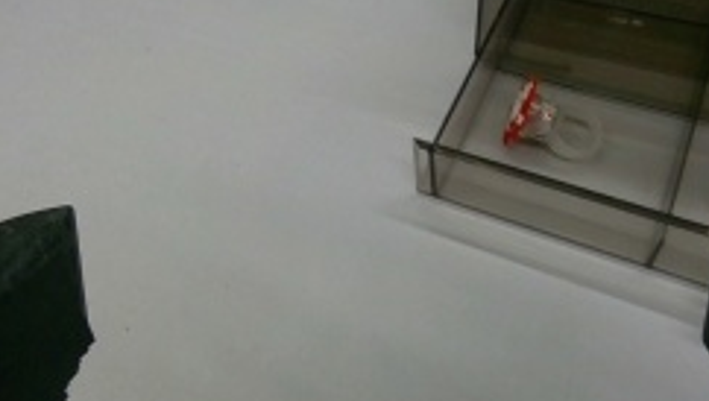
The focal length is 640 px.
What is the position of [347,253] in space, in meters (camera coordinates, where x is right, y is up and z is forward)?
(-0.003, -0.018, 0.217)

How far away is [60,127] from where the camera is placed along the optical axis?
0.879ft

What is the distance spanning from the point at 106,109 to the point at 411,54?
133 mm

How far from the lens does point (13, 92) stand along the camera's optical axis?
28.5 cm

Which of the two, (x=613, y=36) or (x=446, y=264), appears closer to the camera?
(x=446, y=264)

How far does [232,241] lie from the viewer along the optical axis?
0.225 metres

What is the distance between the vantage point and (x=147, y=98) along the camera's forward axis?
0.272 metres

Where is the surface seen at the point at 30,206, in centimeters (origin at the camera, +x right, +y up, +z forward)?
(-12.6, -0.2, 24.4)

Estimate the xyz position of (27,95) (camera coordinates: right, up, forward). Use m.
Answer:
(-0.149, 0.048, 0.283)

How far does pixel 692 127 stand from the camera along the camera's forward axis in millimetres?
229

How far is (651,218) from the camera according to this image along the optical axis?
178 millimetres

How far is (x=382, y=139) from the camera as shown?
9.62 inches

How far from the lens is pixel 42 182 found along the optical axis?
250 mm

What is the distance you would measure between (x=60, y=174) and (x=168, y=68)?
0.067m

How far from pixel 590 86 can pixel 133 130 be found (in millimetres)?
183

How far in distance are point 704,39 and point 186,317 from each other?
21.9cm

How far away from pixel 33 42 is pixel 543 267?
25.9 cm

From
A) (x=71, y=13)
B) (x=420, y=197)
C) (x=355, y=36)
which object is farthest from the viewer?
(x=71, y=13)

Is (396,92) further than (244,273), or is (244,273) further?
(396,92)

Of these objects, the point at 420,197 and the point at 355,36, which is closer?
the point at 420,197

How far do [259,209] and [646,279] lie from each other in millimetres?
130

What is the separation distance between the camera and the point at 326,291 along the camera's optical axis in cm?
20.9

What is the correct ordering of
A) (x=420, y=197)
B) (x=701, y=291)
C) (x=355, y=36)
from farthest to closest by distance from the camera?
(x=355, y=36), (x=420, y=197), (x=701, y=291)
